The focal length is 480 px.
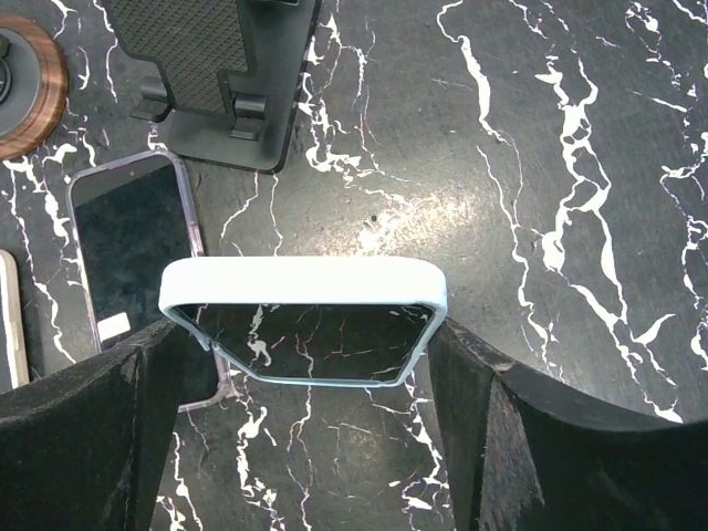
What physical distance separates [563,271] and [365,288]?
0.189 m

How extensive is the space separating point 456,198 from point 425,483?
0.158m

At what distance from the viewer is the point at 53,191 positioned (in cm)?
29.4

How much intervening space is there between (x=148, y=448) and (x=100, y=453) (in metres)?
0.026

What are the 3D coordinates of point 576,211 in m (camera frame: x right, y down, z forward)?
(0.119, -0.029, 0.261)

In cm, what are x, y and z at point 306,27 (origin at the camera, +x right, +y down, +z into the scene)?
(-2.8, -13.9, 27.8)

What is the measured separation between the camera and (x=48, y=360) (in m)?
0.289

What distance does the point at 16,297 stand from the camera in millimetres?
287

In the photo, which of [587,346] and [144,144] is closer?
[587,346]

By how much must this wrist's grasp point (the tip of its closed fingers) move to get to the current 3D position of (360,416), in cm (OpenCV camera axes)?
(1.7, 6.5, 12.0)

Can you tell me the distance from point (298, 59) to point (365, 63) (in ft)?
0.128

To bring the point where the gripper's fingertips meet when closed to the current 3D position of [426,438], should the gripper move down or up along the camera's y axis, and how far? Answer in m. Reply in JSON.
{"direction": "down", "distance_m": 0.076}

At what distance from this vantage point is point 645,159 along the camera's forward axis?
0.850 ft

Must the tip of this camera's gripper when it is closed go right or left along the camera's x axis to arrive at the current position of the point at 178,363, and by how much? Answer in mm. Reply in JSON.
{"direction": "left", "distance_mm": 35}

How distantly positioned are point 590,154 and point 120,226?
26.8 centimetres

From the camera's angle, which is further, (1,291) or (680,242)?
(1,291)

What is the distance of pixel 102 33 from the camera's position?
29.5 cm

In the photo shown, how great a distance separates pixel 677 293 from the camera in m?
0.255

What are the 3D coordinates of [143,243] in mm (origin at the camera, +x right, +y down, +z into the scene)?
(-124, -13, 275)

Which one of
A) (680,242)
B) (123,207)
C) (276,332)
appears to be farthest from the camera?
(123,207)

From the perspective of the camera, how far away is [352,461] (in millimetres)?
268

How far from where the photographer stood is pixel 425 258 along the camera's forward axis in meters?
0.268

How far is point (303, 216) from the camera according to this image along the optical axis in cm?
27.7

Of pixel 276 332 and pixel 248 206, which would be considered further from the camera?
pixel 248 206

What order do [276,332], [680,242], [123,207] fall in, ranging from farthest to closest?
[123,207]
[680,242]
[276,332]

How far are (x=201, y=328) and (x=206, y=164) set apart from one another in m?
0.174

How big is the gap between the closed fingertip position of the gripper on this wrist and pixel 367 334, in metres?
0.019
